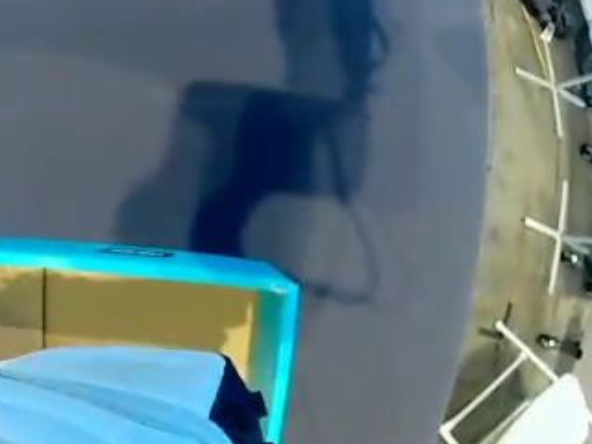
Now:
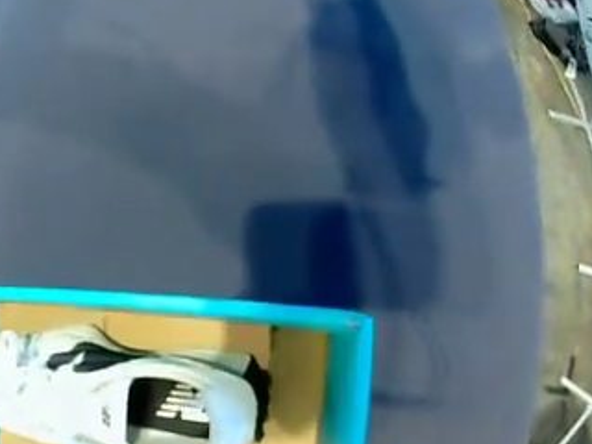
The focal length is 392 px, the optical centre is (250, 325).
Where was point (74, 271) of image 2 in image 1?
[14, 217]
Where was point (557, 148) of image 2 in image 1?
[518, 103]
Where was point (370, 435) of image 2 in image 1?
[297, 378]
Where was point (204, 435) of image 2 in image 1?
hidden
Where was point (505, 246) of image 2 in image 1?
[444, 209]
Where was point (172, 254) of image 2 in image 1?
[110, 200]
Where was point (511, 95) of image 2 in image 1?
[474, 61]
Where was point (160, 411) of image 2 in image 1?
hidden
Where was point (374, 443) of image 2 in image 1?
[300, 385]
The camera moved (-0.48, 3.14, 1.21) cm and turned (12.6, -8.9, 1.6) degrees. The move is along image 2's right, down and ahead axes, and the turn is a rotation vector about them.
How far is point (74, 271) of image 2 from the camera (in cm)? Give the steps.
In image 1: (14, 217)
Lens distortion: too large to triangulate
Estimated depth ≈ 37.0 cm
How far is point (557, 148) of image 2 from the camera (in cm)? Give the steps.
In image 1: (518, 103)
Lens distortion: too large to triangulate
Estimated depth ≈ 102.8 cm
